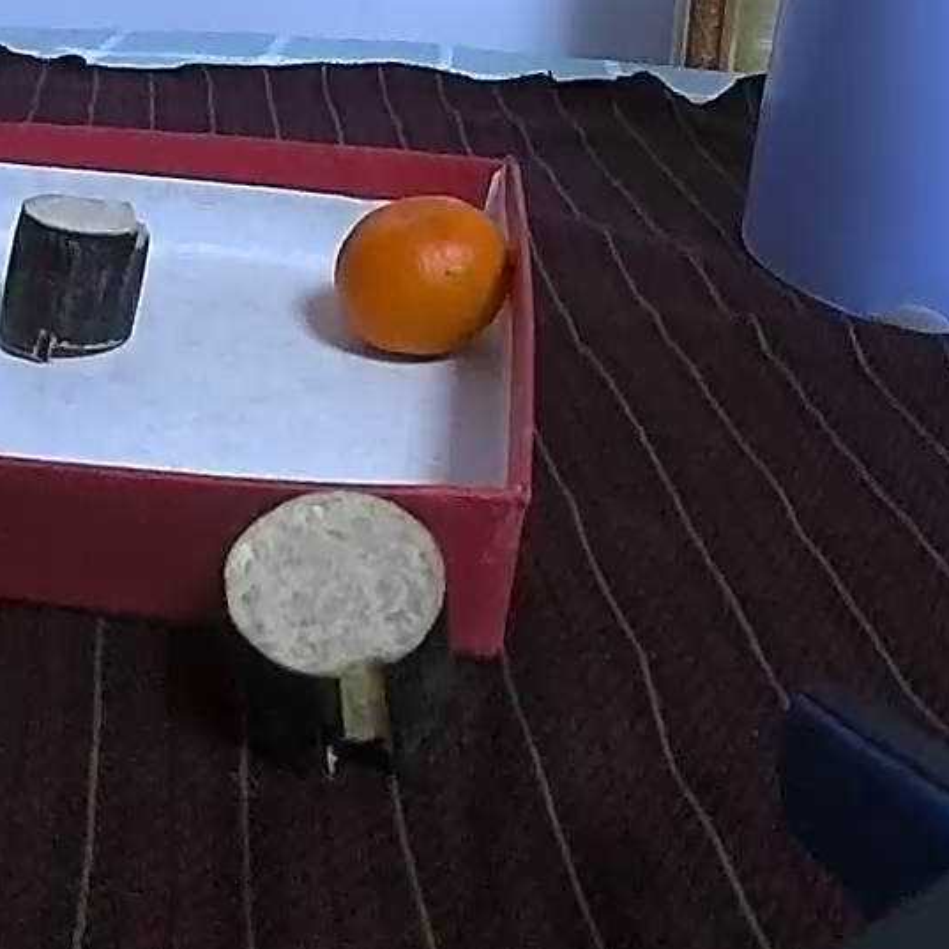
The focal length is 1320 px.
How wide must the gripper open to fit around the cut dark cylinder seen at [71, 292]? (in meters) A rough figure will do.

About 0.03 metres

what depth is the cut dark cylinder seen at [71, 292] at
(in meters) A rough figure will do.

About 0.31 metres

